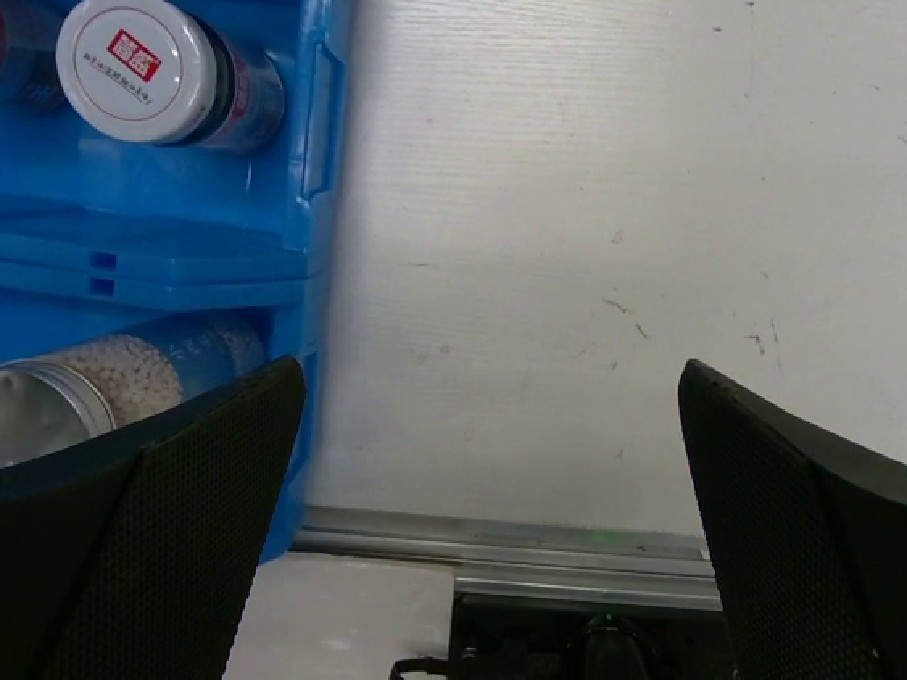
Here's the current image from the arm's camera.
Input: The blue bin at x=123, y=236, left or right of the fingertips, and how much?
Output: Left: 17.7 cm
Input: The blue bin at x=123, y=236: still ahead of the fingertips after they advance 6 cm in the direction they face? (Y/N)
Output: Y
